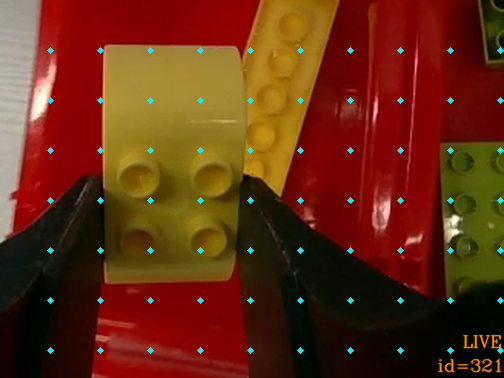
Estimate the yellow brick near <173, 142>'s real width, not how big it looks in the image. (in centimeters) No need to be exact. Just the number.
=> 3
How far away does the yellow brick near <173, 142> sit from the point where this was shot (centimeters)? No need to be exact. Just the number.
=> 14
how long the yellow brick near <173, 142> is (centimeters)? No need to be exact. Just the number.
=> 6
